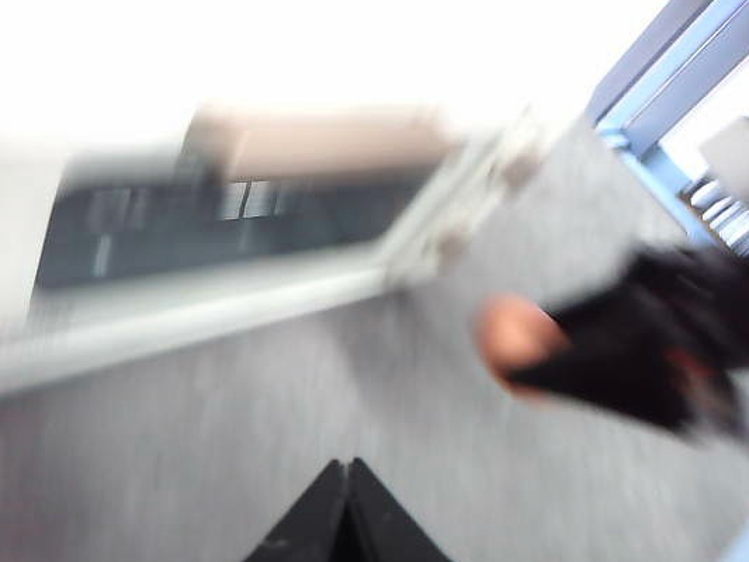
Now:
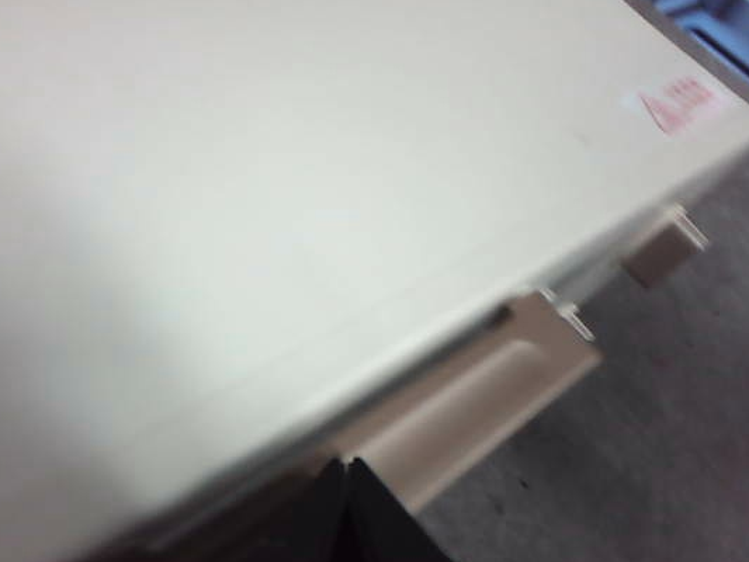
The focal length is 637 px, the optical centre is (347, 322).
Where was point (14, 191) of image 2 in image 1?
out of view
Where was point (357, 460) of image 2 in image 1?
on the gripper
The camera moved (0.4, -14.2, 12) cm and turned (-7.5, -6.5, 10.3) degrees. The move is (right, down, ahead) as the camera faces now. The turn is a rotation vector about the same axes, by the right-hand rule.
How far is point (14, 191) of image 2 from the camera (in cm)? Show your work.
In image 1: out of view, so can't triangulate
Estimated depth ≈ 12.7 cm
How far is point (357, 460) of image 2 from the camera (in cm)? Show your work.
In image 1: it moves with the camera, so can't triangulate
Estimated depth ≈ 11.8 cm
